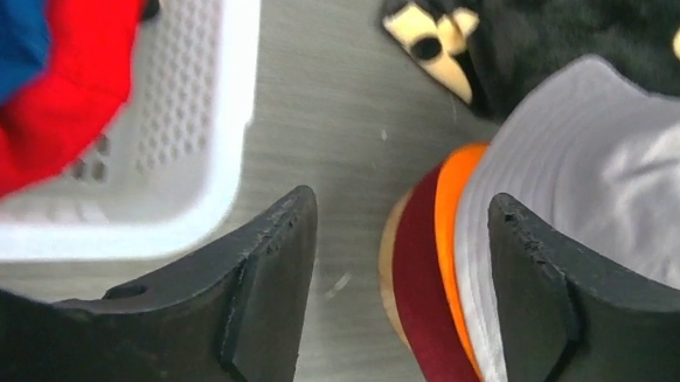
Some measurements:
Q1. Sideways bump of the red hat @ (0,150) with the gripper: trailing edge is left or right, camera view?
A1. right

Q2. Would swinging the camera right bring the red hat closer to the middle of the image?
A2. no

Q3. If the image were rotated a full 360 degrees, which side would the white basket @ (137,203) be on, right or left?
A3. left

Q4. Measured horizontally, which side edge of the photo is a longer distance from the white basket @ (137,203): right or left?
A4. right

